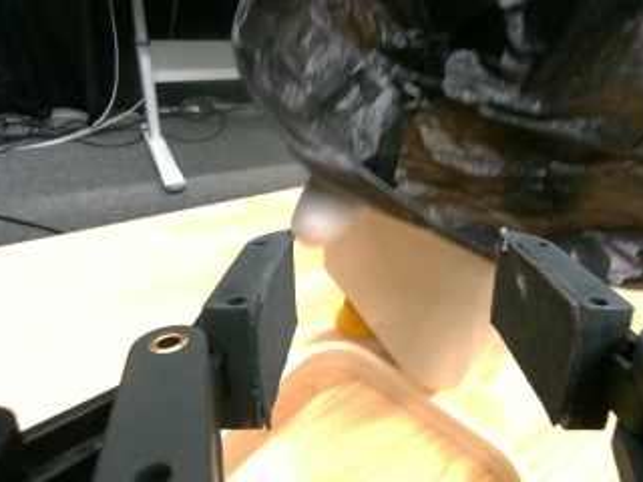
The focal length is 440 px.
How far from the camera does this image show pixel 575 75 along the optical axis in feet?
0.367

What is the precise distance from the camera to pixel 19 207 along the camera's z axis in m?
1.394

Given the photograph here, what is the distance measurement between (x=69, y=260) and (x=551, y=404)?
1.322 ft

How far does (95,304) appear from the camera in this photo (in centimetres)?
35.4

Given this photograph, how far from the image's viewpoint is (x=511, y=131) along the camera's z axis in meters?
0.127

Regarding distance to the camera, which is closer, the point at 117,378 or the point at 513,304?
the point at 513,304

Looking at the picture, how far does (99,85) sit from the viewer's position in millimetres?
1737

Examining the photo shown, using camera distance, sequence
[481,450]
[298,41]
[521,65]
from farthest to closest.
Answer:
1. [481,450]
2. [298,41]
3. [521,65]

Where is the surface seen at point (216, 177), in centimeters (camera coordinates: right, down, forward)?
(-38.8, -23.5, 165.0)

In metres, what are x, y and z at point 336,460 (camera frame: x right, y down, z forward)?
(0.010, 0.140, 0.277)

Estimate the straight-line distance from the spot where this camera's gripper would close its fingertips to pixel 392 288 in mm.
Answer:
128

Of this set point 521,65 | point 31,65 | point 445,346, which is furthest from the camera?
point 31,65

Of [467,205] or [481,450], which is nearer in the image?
[467,205]

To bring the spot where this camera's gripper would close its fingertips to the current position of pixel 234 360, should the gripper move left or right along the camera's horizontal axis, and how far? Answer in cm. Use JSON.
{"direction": "left", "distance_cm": 3.3}

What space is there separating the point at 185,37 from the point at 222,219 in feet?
5.377

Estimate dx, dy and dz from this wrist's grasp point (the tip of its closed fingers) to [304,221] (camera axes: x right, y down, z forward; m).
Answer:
(-0.023, -0.014, 0.028)

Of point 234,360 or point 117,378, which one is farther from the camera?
point 117,378

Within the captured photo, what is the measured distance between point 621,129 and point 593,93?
0.045ft

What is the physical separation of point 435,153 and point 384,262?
105 mm

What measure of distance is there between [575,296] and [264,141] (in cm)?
191.0

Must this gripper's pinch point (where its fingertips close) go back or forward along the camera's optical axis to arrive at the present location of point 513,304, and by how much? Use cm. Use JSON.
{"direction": "back", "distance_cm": 2.1}

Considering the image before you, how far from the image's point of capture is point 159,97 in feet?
6.516

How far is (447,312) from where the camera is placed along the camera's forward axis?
0.211 meters

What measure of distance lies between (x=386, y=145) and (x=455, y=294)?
10.0 cm

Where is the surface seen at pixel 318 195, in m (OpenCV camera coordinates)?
(-0.001, -0.014, 0.138)

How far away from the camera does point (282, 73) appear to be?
0.449ft

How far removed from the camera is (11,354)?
0.313 m
